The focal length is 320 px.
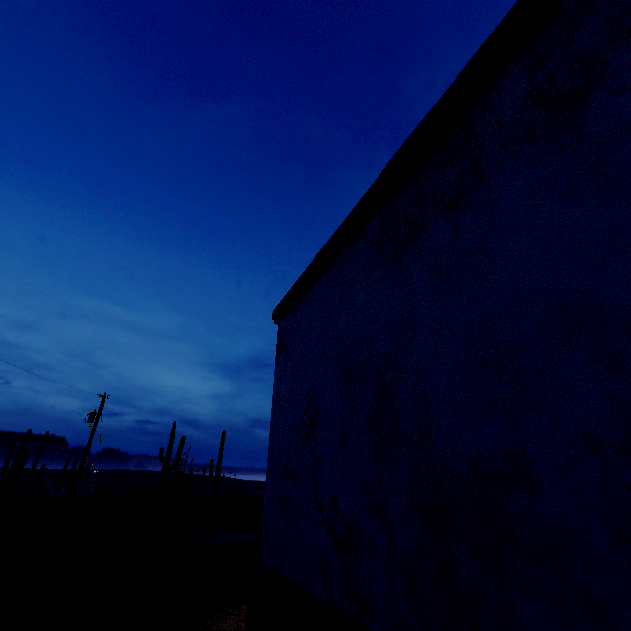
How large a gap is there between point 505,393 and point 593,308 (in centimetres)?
53

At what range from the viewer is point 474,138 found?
6.96 feet

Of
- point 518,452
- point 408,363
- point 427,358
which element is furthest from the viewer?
point 408,363

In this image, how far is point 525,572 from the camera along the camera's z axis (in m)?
1.30

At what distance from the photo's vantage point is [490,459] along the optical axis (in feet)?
5.04

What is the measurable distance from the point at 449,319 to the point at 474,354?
293 mm

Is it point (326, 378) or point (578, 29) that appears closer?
point (578, 29)

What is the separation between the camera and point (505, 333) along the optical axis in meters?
1.61

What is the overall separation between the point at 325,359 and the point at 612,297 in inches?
96.0

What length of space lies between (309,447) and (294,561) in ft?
3.37

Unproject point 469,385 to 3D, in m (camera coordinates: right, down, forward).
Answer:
(0.85, 0.39, 1.73)

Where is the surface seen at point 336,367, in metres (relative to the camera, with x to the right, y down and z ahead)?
(0.21, 0.51, 3.12)

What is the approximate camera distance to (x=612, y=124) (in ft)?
4.54

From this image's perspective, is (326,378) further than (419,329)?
Yes

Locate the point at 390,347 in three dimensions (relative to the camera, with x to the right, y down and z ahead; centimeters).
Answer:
(58, 25, 242)

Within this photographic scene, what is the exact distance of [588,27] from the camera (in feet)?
5.20

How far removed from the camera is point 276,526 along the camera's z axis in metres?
3.54

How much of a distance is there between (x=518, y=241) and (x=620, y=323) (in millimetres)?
635

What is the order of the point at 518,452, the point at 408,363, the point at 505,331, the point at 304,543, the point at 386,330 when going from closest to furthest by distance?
the point at 518,452
the point at 505,331
the point at 408,363
the point at 386,330
the point at 304,543

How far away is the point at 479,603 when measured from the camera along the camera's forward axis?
1.43 m

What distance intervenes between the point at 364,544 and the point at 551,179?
2.50 meters

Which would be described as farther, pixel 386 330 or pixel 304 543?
pixel 304 543

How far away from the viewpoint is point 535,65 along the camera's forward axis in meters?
1.81
